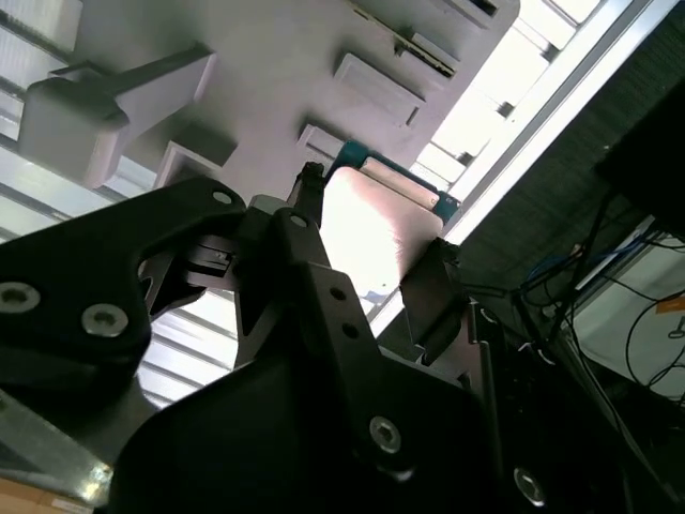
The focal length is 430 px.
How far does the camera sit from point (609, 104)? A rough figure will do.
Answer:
Point (609, 104) appears at a camera distance of 1065 mm.
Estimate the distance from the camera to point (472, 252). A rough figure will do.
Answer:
Judging by eye, point (472, 252) is 1313 mm from the camera.
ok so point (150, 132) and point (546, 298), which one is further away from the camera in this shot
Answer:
Of point (150, 132) and point (546, 298), the more remote from the camera is point (546, 298).
